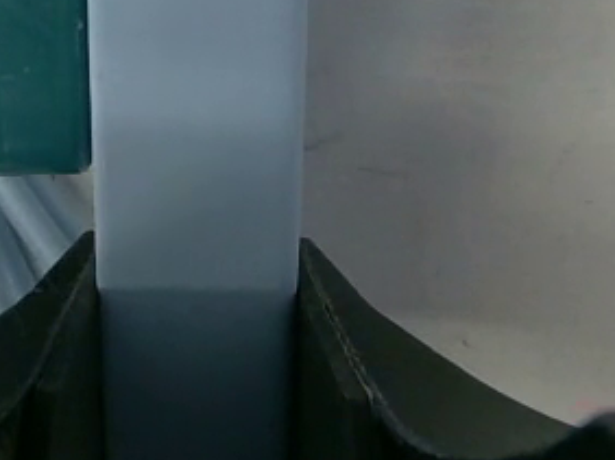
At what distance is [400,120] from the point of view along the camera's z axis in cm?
15.3

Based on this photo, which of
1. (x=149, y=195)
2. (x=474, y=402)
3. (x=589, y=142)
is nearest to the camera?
(x=474, y=402)

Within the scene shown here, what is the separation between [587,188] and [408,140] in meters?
0.030

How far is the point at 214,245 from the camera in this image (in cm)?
11.0

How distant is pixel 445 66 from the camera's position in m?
0.147

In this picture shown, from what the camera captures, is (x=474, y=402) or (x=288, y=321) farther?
(x=288, y=321)

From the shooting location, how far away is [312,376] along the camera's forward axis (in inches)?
4.24

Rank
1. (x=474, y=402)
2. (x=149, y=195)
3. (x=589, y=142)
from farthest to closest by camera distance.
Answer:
(x=589, y=142), (x=149, y=195), (x=474, y=402)

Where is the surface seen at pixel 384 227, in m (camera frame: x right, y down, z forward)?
(0.014, -0.001, 0.162)

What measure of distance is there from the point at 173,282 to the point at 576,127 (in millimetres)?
73

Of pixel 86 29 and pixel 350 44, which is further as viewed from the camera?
pixel 350 44

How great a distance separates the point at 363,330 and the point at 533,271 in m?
0.060

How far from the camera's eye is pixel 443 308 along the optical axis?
165 millimetres

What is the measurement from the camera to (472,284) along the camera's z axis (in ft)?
0.528

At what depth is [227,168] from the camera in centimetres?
10.7

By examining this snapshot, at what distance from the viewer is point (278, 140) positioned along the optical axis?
0.106m

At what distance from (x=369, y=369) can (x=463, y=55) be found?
0.070 metres

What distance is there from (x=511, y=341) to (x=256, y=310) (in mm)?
66

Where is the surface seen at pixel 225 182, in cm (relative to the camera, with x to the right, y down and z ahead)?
(-1.0, -0.6, 10.7)

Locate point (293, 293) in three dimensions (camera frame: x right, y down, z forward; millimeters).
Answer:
(-2, 8, 115)

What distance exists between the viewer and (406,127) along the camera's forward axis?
153 mm

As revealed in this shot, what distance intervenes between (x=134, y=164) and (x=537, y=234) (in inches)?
3.08

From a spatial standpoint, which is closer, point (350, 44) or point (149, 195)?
point (149, 195)
